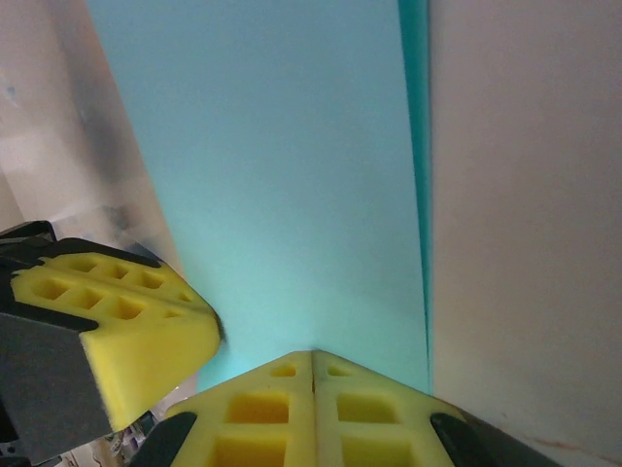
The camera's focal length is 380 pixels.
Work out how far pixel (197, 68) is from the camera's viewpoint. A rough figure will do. Its depth is about 8 centimeters.
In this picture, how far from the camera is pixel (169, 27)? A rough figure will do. Approximately 9 centimeters.
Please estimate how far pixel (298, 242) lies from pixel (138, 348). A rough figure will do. About 7 centimeters.
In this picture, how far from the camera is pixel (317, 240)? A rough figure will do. Close to 8 centimeters.
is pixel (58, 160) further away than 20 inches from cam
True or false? False.
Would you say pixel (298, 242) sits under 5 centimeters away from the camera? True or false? False.
